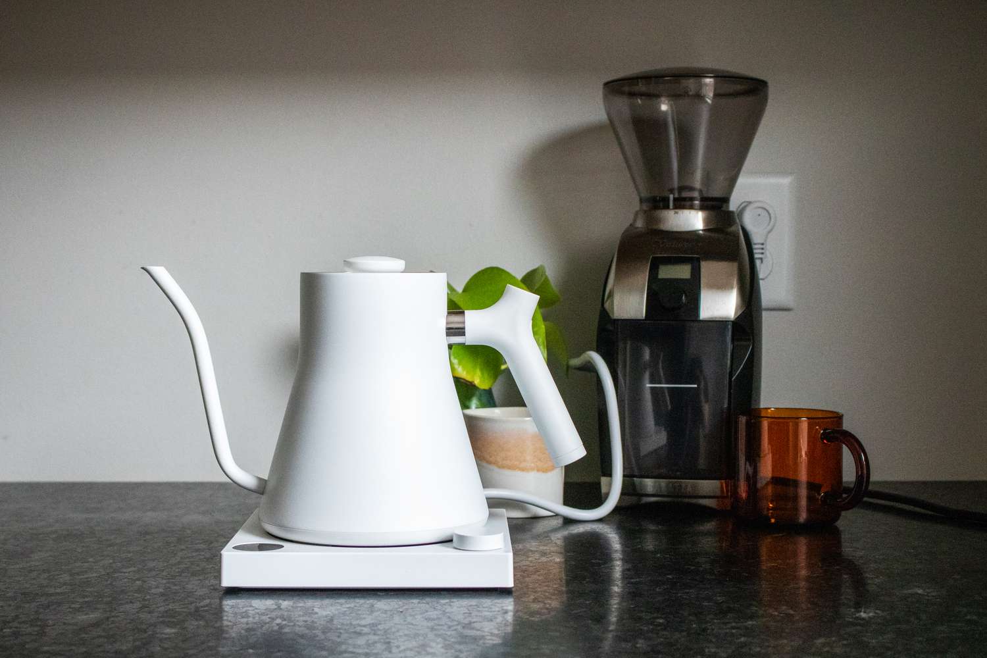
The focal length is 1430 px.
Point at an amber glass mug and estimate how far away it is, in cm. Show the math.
Position in the image: (795, 466)
Opposite edges: (736, 464), (870, 472)
Size in pixels = √((870 − 736)² + (472 − 464)²) = 134 px
Real size ≈ 10.3 cm
Distance from the camera = focal length × real size ÷ size in pixels = 1430 × 10.3 ÷ 134 = 109.9 cm
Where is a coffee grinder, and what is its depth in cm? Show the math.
Position in the image: (683, 284)
Opposite edges: (677, 497), (689, 68)
Size in pixels = √((689 − 677)² + (497 − 68)²) = 429 px
Real size ≈ 34.5 cm
Distance from the camera = focal length × real size ÷ size in pixels = 1430 × 34.5 ÷ 429 = 115.0 cm
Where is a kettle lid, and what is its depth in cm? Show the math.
Position in the image: (373, 264)
Opposite edges: (343, 264), (404, 264)
Size in pixels = 404 − 343 = 61 px
Real size ≈ 4.1 cm
Distance from the camera = focal length × real size ÷ size in pixels = 1430 × 4.1 ÷ 61 = 96.1 cm
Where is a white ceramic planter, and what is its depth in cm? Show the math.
Position in the image: (513, 456)
Opposite edges: (481, 408), (551, 515)
Size in pixels = √((551 − 481)² + (515 − 408)²) = 128 px
Real size ≈ 10.1 cm
Distance from the camera = focal length × real size ÷ size in pixels = 1430 × 10.1 ÷ 128 = 112.8 cm
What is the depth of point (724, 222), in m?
1.17
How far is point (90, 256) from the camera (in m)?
1.30
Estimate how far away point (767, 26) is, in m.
1.28
